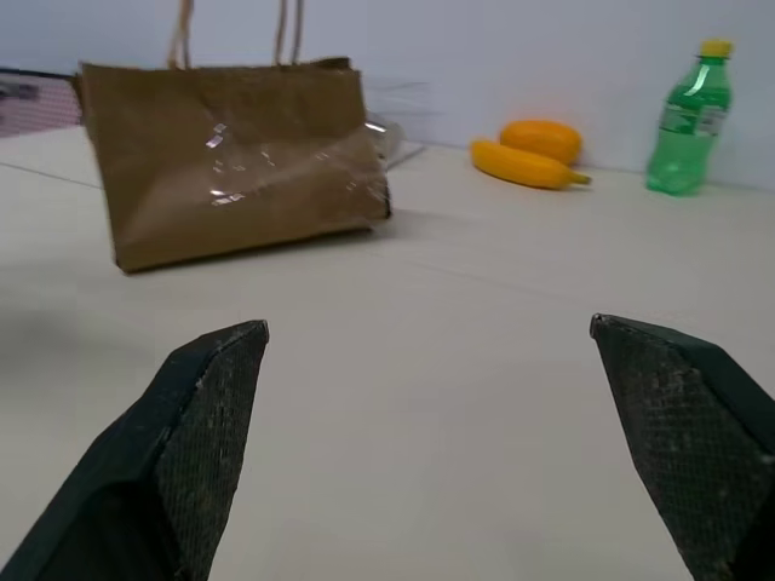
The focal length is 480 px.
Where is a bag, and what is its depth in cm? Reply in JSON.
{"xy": [231, 156], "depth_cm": 35.8}
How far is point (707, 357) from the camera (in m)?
0.073
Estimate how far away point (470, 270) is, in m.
0.367
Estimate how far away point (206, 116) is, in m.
0.349
